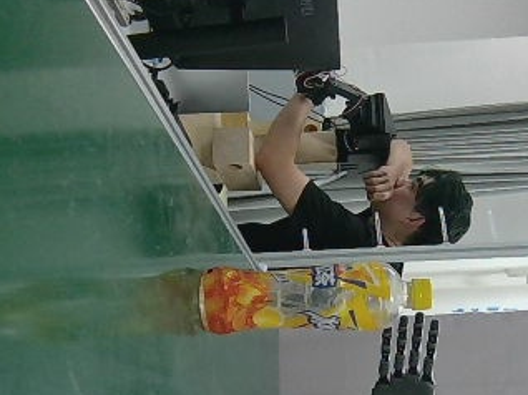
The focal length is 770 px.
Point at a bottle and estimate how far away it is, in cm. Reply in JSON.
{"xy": [314, 309], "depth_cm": 79.0}
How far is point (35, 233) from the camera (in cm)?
35.1
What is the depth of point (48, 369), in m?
0.360
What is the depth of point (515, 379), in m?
1.682
